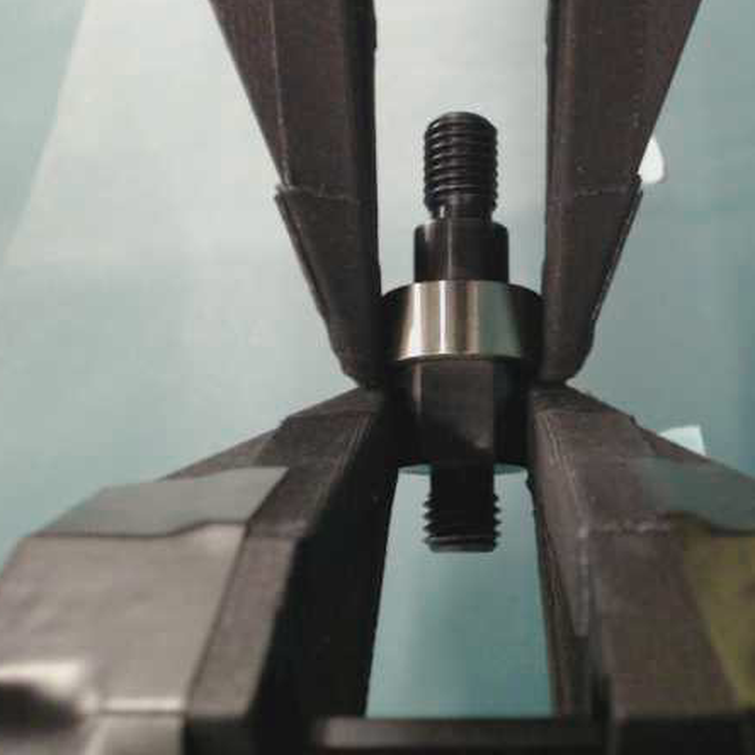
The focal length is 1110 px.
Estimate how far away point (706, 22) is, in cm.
30.6
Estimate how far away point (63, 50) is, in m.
0.341
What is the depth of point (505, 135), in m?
0.299
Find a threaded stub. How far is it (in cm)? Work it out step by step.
Pixel: (461, 138)
Opposite edges: (460, 113), (460, 215)
Size in the image = 215 - 113 = 102 px
Actual size ≈ 1.5 cm
Depth = focal length · actual size / size in the image = 1110 · 1.5 / 102 = 16.3 cm
